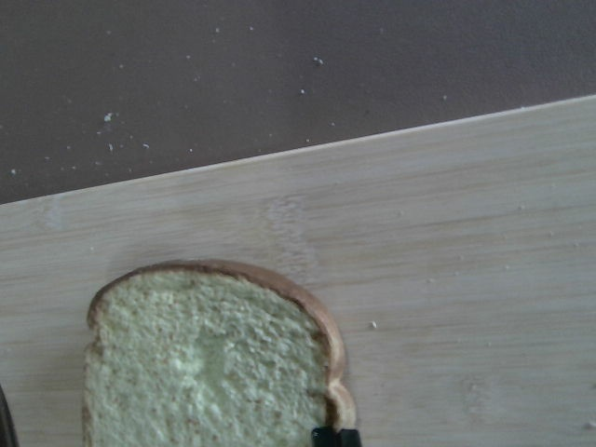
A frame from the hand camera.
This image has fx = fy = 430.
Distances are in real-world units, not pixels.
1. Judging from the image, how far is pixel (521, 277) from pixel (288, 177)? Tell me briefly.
roughly 9.3cm
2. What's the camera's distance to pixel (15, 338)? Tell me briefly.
Approximately 20.7cm.
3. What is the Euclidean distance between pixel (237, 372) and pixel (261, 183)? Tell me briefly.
Best guess: 7.3cm.
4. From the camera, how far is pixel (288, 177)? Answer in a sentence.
Pixel (288, 177) sits about 16.9cm away.
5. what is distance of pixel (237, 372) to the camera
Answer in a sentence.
It's roughly 16.2cm from the lens.
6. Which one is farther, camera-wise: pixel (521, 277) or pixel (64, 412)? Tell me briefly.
Pixel (64, 412), by depth.
